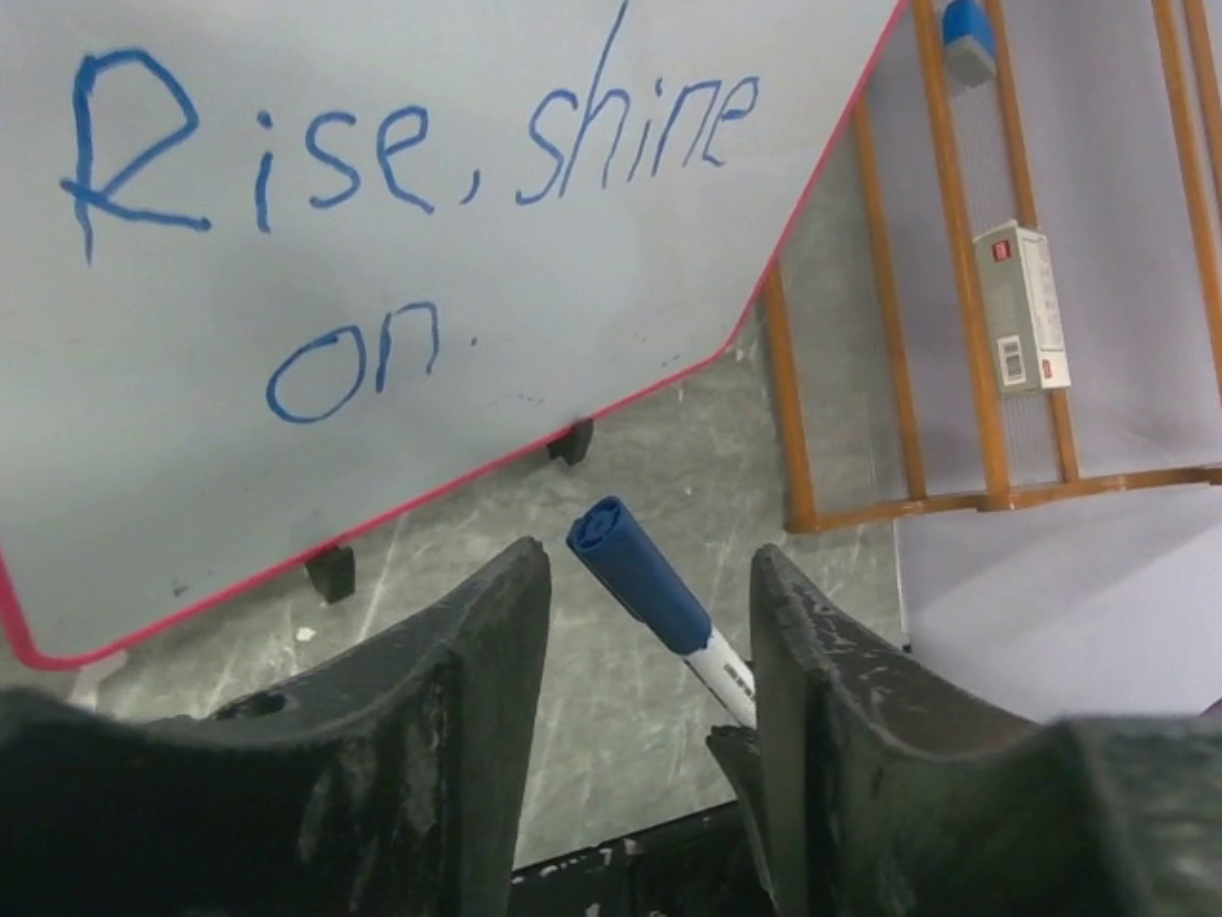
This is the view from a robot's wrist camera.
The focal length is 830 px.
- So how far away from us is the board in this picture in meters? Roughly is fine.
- 0.24 meters
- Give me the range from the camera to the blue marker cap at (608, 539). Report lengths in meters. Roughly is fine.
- 0.14 meters
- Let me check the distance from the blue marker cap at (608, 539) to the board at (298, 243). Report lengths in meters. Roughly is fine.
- 0.16 meters
